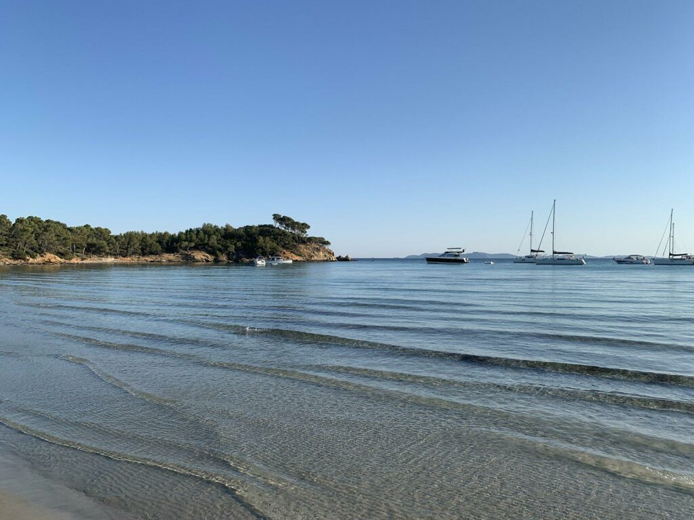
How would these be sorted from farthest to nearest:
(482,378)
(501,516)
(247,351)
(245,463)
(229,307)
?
(229,307), (247,351), (482,378), (245,463), (501,516)

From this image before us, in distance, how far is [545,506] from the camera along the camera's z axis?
17.0ft

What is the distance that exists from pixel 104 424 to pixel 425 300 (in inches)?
972

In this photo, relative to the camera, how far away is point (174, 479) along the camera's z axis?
18.8 ft

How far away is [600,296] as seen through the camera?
34.0 m

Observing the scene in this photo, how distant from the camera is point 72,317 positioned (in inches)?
876

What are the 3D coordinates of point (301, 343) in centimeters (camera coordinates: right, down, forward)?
(-164, 305, 1574)

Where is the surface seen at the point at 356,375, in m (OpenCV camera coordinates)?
(0.24, 3.02, 11.27)

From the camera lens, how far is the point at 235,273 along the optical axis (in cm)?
7650

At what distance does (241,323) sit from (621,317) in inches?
763

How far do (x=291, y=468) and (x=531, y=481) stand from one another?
3280 millimetres

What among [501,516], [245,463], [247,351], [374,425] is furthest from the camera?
[247,351]

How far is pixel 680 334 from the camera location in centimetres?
1716

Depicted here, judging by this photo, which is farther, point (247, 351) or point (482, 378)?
point (247, 351)

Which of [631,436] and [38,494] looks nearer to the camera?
[38,494]

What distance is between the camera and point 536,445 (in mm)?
6953

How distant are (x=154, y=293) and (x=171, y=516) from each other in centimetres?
3519

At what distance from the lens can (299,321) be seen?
20844mm

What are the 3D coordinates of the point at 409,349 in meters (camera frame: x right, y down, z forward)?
(2.10, 2.99, 14.46)

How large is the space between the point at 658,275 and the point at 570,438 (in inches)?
3184

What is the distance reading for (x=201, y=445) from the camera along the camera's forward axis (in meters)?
6.85

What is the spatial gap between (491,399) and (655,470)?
135 inches

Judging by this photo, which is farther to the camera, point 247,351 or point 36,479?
point 247,351
